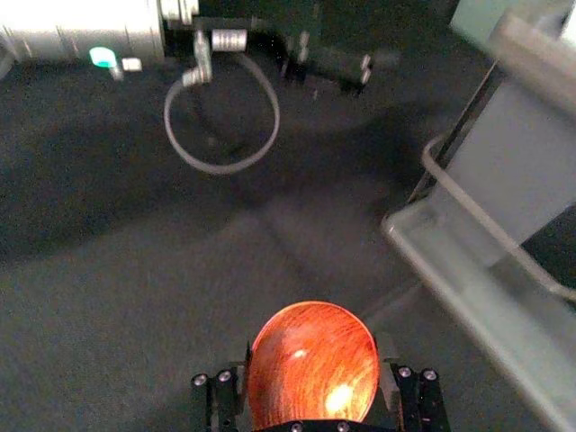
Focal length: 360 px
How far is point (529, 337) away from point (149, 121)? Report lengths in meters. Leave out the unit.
0.339
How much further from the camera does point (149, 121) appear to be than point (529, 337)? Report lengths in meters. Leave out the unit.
0.087
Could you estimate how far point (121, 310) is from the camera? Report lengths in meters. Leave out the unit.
0.233
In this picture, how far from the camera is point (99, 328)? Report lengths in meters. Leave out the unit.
0.225
